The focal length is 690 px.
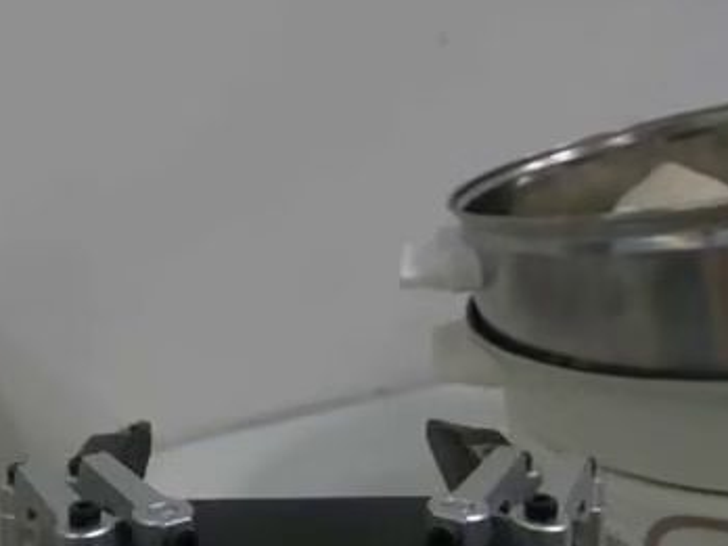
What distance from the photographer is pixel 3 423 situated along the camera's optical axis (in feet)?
2.272

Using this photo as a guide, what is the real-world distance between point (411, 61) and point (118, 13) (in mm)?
279

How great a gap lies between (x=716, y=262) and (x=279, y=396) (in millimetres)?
496

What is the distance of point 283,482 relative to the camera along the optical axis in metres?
0.577

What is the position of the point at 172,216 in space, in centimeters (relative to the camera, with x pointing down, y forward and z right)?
(-5.6, 66.3, -19.1)

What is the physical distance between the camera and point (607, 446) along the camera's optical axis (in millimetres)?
346

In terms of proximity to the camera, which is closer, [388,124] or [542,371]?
[542,371]

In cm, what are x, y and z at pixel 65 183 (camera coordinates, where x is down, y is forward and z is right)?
(-9.0, 64.8, -29.7)

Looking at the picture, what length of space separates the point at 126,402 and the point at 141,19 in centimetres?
38.6

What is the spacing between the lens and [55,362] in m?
0.683

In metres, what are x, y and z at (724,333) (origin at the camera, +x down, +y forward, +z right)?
(0.024, 0.293, 0.139)

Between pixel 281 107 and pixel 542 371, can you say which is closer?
pixel 542 371

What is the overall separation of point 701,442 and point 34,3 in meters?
0.635

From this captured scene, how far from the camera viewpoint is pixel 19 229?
2.142 ft

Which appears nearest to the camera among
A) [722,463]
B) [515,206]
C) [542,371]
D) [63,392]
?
[722,463]

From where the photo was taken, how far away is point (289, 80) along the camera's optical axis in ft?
2.120

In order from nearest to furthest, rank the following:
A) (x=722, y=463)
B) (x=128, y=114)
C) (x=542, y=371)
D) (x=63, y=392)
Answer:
1. (x=722, y=463)
2. (x=542, y=371)
3. (x=128, y=114)
4. (x=63, y=392)

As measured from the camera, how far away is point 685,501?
0.325m

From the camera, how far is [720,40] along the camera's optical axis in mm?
672

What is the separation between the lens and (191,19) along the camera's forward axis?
0.627 m

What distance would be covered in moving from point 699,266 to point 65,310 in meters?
0.583

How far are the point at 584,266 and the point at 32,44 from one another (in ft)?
1.823

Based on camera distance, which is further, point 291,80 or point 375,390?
point 375,390
